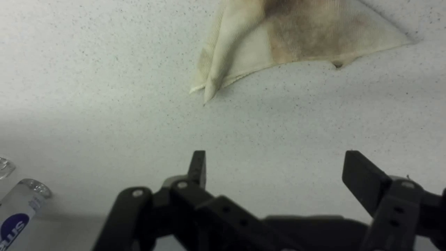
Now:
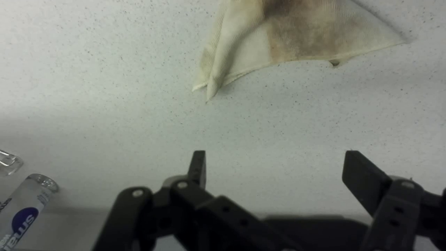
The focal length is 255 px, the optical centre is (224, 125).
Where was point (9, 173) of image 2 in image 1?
[0, 177]
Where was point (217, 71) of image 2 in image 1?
[215, 72]
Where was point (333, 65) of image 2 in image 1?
[336, 67]
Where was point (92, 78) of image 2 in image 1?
[87, 80]
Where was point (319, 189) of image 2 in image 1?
[321, 197]
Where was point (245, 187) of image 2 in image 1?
[244, 194]
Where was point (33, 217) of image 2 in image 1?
[23, 223]
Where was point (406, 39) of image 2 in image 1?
[412, 40]
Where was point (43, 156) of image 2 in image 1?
[35, 160]
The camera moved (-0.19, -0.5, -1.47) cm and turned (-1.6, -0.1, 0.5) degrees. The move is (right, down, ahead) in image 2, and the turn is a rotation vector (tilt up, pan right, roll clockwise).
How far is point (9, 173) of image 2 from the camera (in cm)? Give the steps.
In image 1: (0, 177)
Lens distortion: small
With the camera's turn undone = (0, 177) rotated by (1.6, 0.1, -0.5) degrees = (2, 171)
Disparity in x = 2 - 9 = -7 px, too small to triangulate
Depth ≈ 55.6 cm
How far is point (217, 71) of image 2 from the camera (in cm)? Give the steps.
In image 1: (215, 72)
Lens distortion: small
With the camera's turn undone = (215, 72) rotated by (1.6, 0.1, -0.5) degrees = (215, 65)
Disparity in y = 65 - 71 = -6 px, too small to triangulate
Depth ≈ 31.8 cm
